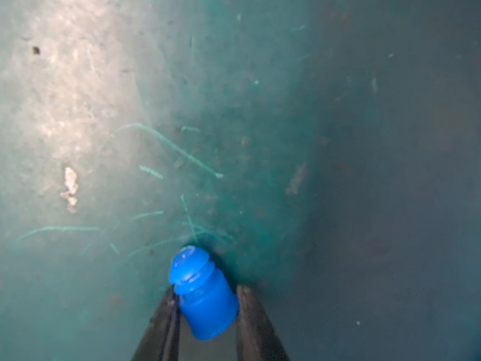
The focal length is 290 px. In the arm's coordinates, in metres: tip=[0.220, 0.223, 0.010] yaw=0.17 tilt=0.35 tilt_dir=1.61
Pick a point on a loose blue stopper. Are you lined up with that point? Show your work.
Loose blue stopper: pixel (204, 303)
Going straight down, the gripper lands at: (203, 308)
Gap right in the image ~ -0.001 m
Gap up in the image ~ 0.007 m
Image right, in the arm's axes = (cos(yaw), sin(yaw)) = (cos(0.17), sin(0.17)) = (0.986, 0.169)
Image up, in the arm's axes = (-sin(yaw), cos(yaw)) = (-0.169, 0.986)
Move = gap right * image right + gap up * image up = -0.001 * (0.986, 0.169) + 0.007 * (-0.169, 0.986) = (-0.002, 0.007) m
New position = tip + move = (0.220, 0.223) + (-0.002, 0.007) = (0.218, 0.230) m
Distance to move = sqrt((-0.002)**2 + 0.007**2) = 0.007 m
Lined up (within 0.02 m)? 0.007 < 0.02, so yes
